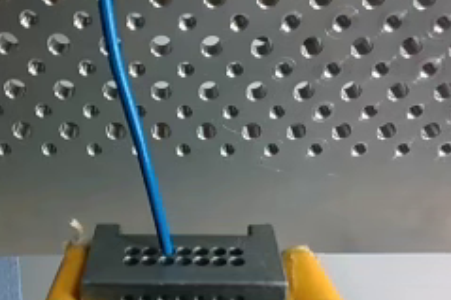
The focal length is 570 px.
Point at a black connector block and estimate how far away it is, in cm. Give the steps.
Pixel: (182, 270)
Endpoints: (83, 273), (282, 273)
Size in pixels = 282 - 83 = 199 px
Actual size ≈ 4.1 cm
Depth = focal length · actual size / size in pixels = 570 · 4.1 / 199 = 11.7 cm
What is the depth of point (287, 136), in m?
0.255
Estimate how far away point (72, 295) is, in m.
0.117
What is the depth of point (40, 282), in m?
0.481
